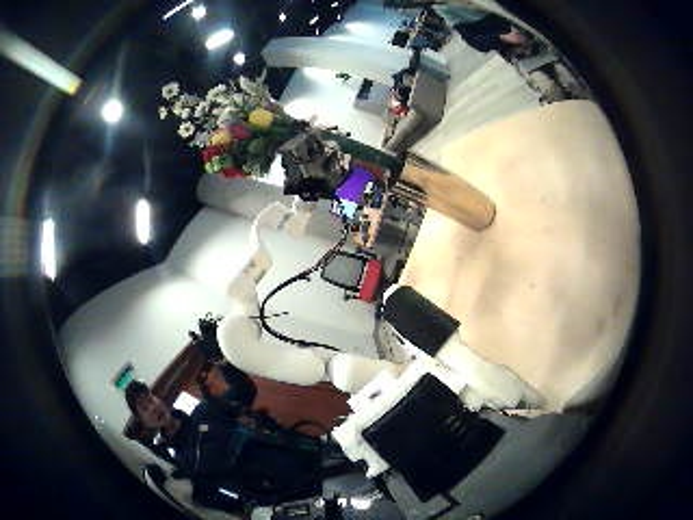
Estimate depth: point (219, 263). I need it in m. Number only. 2.10
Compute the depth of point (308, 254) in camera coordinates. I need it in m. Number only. 2.66
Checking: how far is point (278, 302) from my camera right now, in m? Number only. 2.10
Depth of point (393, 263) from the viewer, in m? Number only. 2.50
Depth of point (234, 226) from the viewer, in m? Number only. 2.56
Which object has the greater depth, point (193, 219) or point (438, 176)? point (193, 219)
